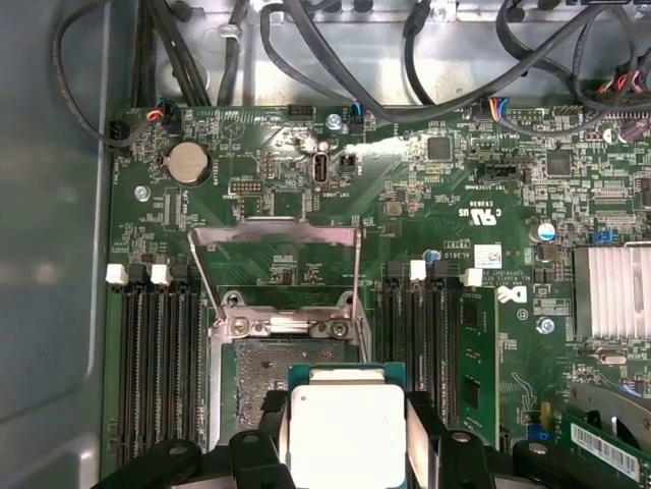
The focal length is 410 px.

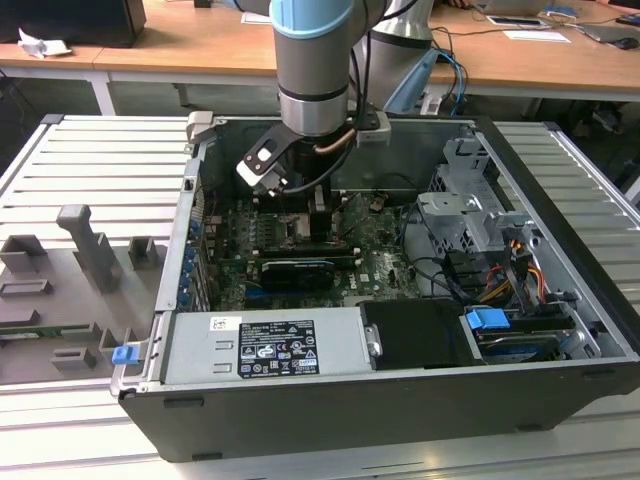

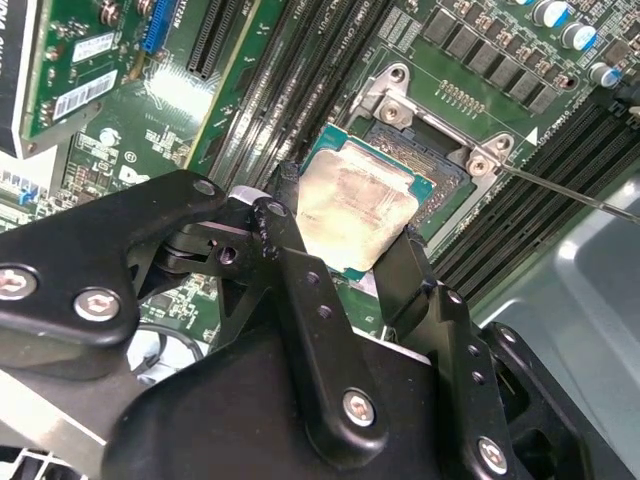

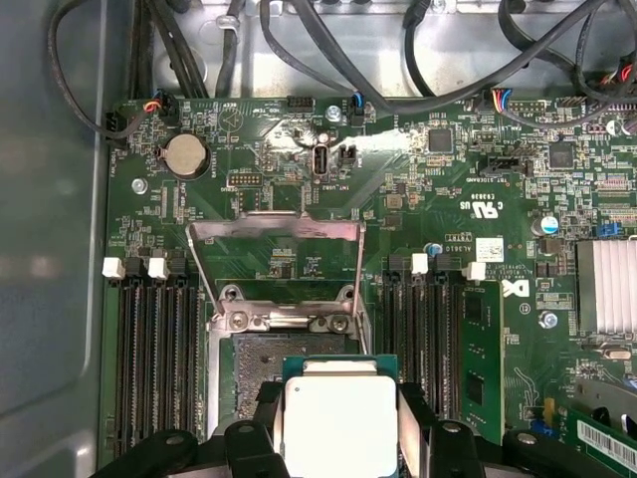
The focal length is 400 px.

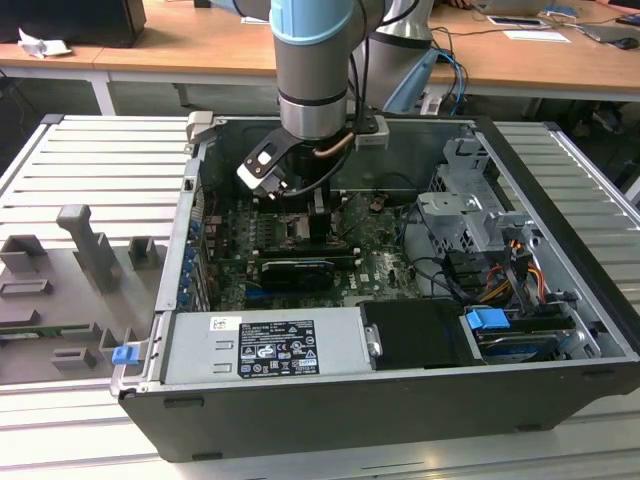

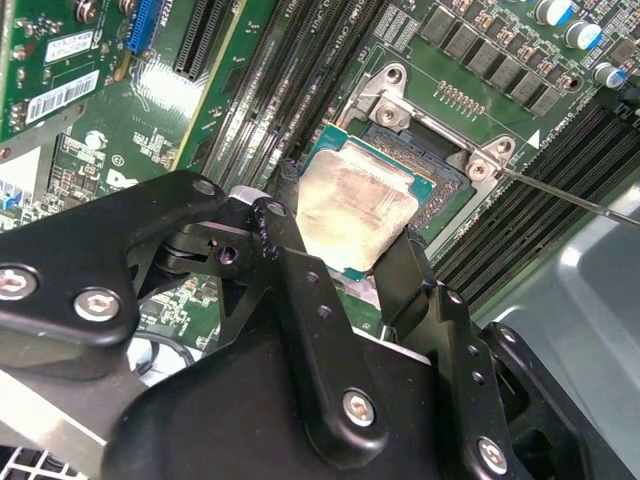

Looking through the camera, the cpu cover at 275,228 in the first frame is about 19.5 cm away.
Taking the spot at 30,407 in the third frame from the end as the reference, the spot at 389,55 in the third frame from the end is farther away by 6.1 cm.
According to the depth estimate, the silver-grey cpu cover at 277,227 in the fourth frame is 18.9 cm from the camera.
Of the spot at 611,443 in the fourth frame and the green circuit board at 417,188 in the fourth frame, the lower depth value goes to the spot at 611,443 in the fourth frame.
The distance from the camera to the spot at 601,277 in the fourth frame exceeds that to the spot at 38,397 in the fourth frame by 2.3 cm.
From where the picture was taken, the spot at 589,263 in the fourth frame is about 17.6 cm away.
